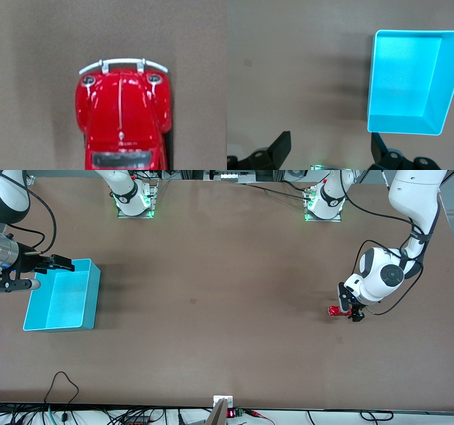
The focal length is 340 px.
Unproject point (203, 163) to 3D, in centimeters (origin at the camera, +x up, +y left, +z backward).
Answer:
(-4.3, -4.9, -17.7)

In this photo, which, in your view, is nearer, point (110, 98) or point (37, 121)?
point (110, 98)

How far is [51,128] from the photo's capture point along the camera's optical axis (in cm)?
18.5

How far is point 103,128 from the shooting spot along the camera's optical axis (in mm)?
153

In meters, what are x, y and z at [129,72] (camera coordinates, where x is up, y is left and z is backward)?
(0.006, -0.008, -0.161)

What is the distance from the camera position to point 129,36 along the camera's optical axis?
173 millimetres

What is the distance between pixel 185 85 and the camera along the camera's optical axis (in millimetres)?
173

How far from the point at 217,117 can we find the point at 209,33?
0.044 meters

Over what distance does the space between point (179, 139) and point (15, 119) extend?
89mm

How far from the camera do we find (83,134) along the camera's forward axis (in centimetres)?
18.3

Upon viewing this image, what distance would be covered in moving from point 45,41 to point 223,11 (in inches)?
3.60

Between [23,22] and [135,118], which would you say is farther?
[23,22]

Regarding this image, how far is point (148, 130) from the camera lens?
15.2 centimetres

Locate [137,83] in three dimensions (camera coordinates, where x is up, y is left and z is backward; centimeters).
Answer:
(0.0, -1.1, -15.5)

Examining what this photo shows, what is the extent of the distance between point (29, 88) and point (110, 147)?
59 millimetres

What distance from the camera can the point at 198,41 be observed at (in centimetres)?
16.9

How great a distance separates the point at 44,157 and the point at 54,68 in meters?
0.049

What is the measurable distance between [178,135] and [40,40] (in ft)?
0.288

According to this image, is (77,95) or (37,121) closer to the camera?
(77,95)

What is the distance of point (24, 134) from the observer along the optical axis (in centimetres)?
18.7

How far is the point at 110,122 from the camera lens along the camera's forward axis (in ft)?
0.501
